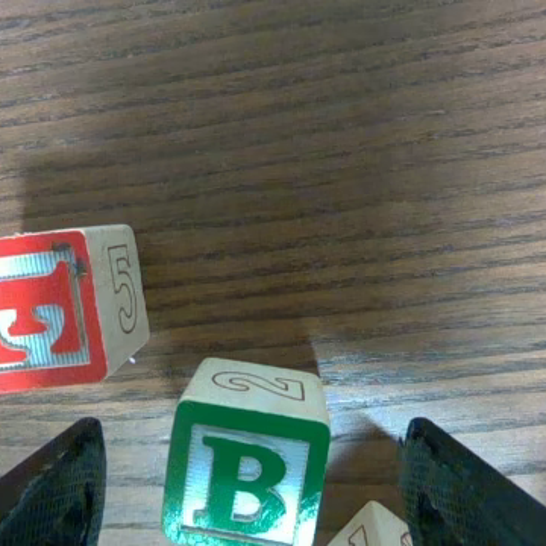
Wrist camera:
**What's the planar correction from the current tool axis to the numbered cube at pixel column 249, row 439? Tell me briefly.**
Adjust 1 millimetre to the right and 4 millimetres up.

